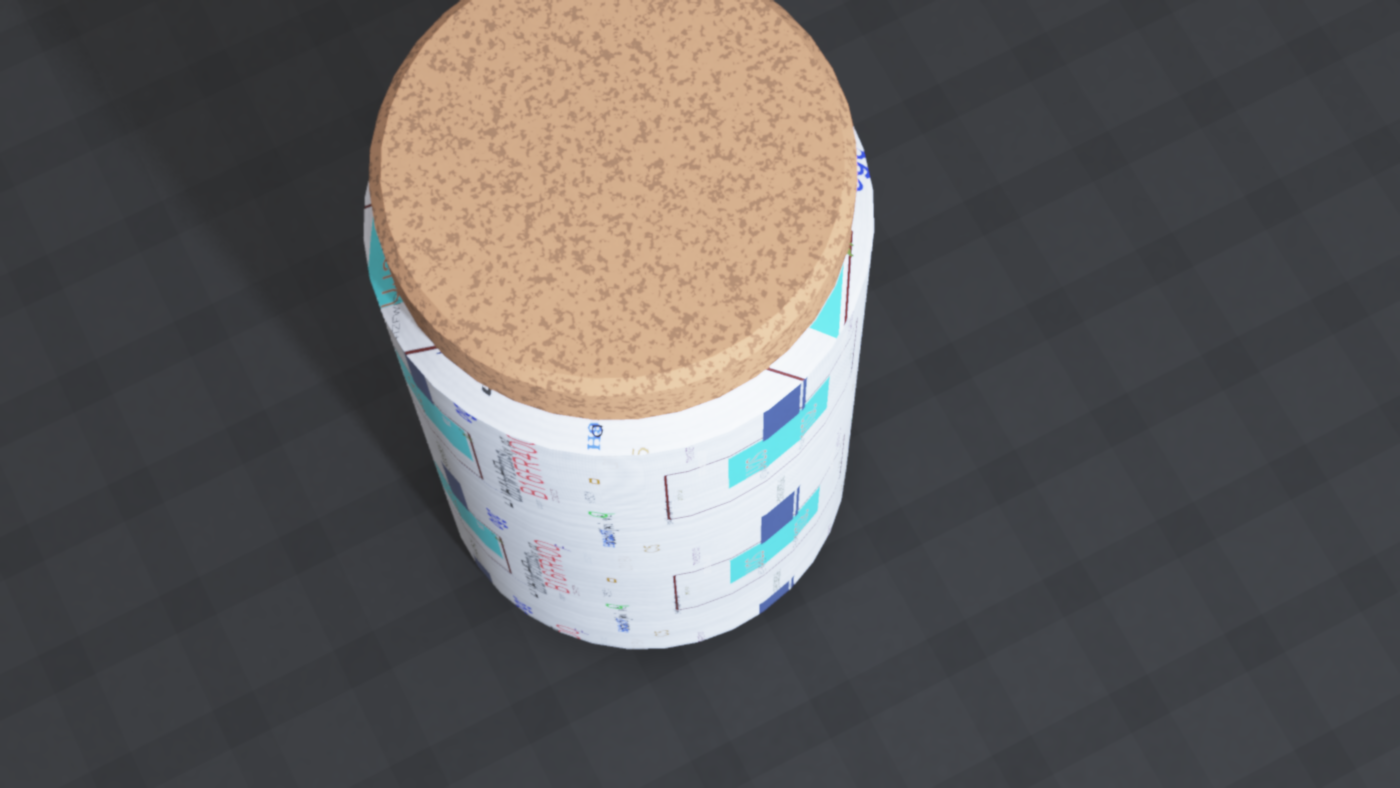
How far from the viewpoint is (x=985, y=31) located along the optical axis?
56.7 centimetres

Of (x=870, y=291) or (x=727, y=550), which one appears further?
(x=870, y=291)

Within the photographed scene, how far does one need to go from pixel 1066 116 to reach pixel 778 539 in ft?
0.431

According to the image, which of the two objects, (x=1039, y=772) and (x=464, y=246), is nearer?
(x=464, y=246)

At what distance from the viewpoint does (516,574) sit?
49.3cm

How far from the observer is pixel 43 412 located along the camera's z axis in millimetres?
542

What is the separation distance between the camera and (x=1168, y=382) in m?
0.540

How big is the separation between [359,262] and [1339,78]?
0.682 ft

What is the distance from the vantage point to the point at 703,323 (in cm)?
39.0

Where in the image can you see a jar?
(626, 300)

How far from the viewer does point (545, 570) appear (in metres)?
0.477

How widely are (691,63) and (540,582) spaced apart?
12.2cm

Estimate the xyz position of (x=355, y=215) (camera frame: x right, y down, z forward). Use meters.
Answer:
(-0.071, -0.037, 0.555)

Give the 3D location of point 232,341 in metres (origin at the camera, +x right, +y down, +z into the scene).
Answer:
(-0.095, -0.011, 0.546)

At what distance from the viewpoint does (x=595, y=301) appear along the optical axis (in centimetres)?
39.2

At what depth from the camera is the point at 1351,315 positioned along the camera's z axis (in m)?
0.545

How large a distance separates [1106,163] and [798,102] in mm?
169

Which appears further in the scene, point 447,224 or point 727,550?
point 727,550
